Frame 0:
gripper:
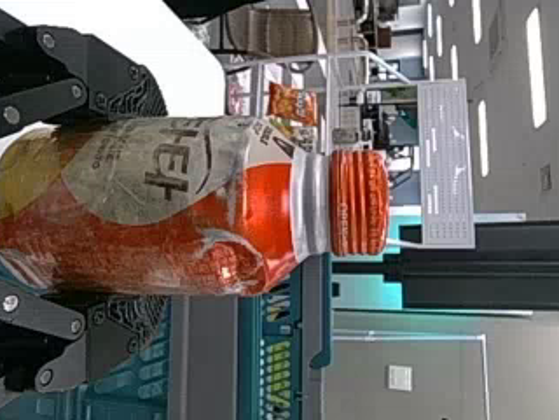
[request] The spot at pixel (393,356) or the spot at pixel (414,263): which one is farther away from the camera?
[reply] spot at pixel (393,356)
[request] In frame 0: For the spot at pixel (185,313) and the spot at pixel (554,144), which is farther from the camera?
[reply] spot at pixel (554,144)
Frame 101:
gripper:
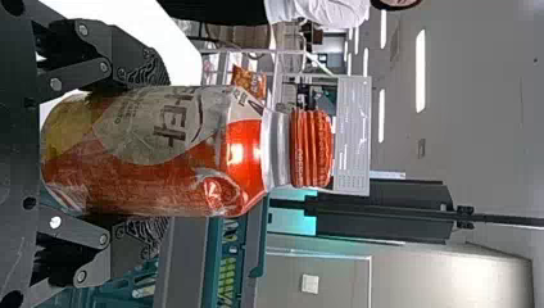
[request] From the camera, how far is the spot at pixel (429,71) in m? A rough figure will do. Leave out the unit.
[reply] 4.1
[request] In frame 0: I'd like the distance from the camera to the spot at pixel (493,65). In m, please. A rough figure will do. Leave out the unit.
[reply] 5.4
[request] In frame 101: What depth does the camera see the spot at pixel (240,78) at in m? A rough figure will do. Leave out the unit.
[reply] 1.6
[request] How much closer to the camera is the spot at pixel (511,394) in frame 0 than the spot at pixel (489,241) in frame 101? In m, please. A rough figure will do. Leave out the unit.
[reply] 0.5
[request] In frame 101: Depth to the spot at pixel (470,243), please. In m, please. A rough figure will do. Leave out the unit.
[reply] 2.5
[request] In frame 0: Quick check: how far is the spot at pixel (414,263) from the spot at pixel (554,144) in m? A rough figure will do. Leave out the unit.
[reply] 3.1
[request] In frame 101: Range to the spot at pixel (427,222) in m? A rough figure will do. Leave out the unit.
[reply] 1.5
